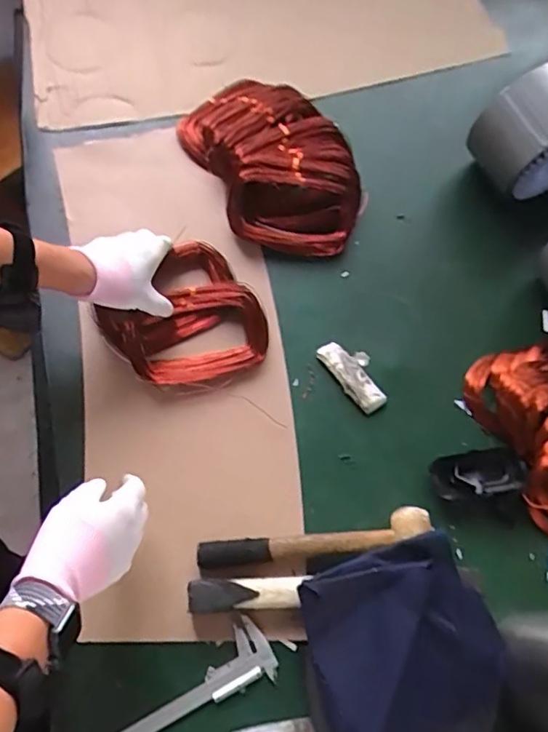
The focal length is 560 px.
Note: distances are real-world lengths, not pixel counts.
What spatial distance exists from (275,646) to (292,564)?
86 millimetres

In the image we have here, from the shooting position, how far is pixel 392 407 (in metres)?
0.723

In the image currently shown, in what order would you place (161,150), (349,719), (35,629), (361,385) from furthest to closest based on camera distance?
1. (161,150)
2. (361,385)
3. (349,719)
4. (35,629)

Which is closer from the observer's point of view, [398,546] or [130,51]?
[398,546]

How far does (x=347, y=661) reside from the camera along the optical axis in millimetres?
569

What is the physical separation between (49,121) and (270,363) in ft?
1.666

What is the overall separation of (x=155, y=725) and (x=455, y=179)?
88.2 centimetres

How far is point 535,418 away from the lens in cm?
72.3

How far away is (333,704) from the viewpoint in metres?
0.561

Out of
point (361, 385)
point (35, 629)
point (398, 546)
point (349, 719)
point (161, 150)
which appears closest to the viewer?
point (35, 629)

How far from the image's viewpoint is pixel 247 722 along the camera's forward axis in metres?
0.578

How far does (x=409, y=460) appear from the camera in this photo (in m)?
0.690

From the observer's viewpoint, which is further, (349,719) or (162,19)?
(162,19)

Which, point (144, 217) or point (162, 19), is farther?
point (162, 19)

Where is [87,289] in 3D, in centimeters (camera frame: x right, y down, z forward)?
(-20.3, -8.3, 61.4)

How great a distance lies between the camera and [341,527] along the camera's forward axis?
0.660m

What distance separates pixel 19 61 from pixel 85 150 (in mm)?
212

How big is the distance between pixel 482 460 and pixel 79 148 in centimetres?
70.0

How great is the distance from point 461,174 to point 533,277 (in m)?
0.236

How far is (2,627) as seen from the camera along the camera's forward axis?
16.20 inches

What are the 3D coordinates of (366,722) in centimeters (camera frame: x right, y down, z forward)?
(9.1, 34.7, 55.2)

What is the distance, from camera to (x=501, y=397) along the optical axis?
0.749 m

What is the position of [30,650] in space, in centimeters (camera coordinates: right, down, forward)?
(-17.5, 20.4, 40.6)
